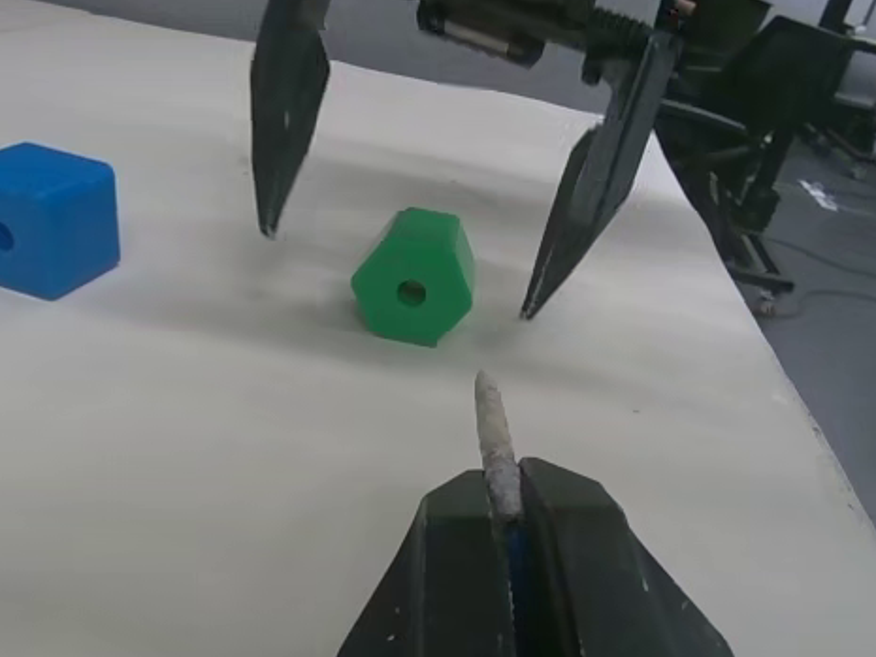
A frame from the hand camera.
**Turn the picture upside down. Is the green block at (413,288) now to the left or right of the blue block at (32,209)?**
left

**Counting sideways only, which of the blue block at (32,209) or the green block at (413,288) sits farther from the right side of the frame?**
the blue block

